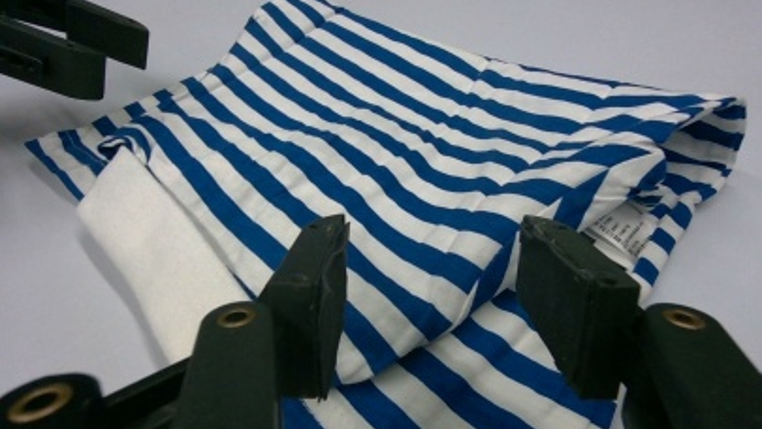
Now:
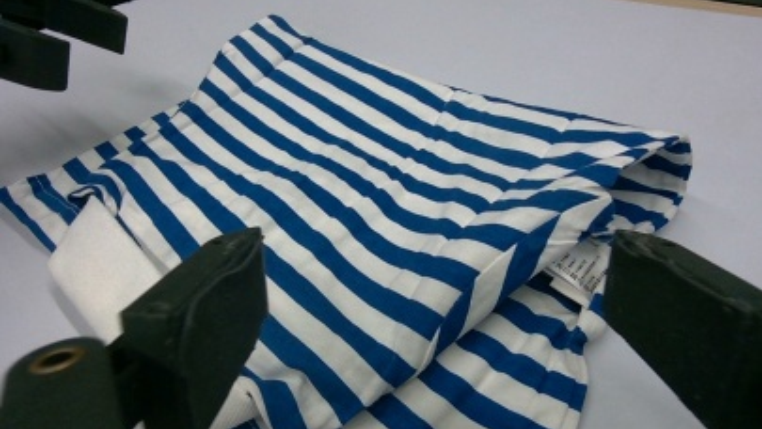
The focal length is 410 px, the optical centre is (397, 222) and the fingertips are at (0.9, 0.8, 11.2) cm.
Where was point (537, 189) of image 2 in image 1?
[581, 147]
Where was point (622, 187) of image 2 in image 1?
[666, 158]
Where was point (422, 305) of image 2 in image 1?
[461, 258]
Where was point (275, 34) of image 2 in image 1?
[306, 2]
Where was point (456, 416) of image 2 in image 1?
[491, 373]
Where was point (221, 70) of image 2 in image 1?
[251, 35]
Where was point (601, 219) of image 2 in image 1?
[651, 176]
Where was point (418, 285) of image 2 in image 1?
[455, 239]
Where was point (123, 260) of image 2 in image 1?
[152, 206]
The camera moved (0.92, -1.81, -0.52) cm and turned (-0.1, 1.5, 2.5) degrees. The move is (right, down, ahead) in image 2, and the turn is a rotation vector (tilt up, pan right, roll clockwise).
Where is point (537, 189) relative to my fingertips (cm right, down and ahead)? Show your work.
In image 1: (581, 147)
Lens distortion: small
Without the rotation = (581, 147) rotated by (0.1, -1.5, -2.5) degrees = (565, 139)
Parallax in y = 139 - 189 = -50 px
Pixels from centre = 139 - 222 = -83 px
Depth = (focal length × move down - pixels from centre × move ahead) / parallax = (410 × (-1.81) - (-83) × (-0.52)) / (-50) = (-742.1 - 43.16) / (-50) = -785.26 / (-50) = 15.7 cm
Right of the camera = (x - centre x) × depth / focal length = (537 - 397) × 15.7 / 410 = 5.4 cm
Down from the camera = (y - centre y) × depth / focal length = (189 - 222) × 15.7 / 410 = -1.3 cm
From the fingertips = (right, down, depth) - fingertips = (5.4, -1.3, 15.7) - (0.9, 0.8, 11.2) = (4.5, -2.1, 4.5) cm
Between the fingers? no
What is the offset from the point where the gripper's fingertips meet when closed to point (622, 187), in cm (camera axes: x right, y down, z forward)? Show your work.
In image 1: (666, 158)
Lens distortion: small
Without the rotation = (666, 158) rotated by (0.1, -1.5, -2.5) degrees = (648, 147)
Parallax in y = 147 - 187 = -40 px
Pixels from centre = 147 - 222 = -75 px
Depth = (focal length × move down - pixels from centre × move ahead) / parallax = (410 × (-1.81) - (-75) × (-0.52)) / (-40) = (-742.1 - 39) / (-40) = -781.1 / (-40) = 19.5 cm
Right of the camera = (x - centre x) × depth / focal length = (622 - 397) × 19.5 / 410 = 10.7 cm
Down from the camera = (y - centre y) × depth / focal length = (187 - 222) × 19.5 / 410 = -1.7 cm
From the fingertips = (right, down, depth) - fingertips = (10.7, -1.7, 19.5) - (0.9, 0.8, 11.2) = (9.8, -2.5, 8.3) cm
Between the fingers? no
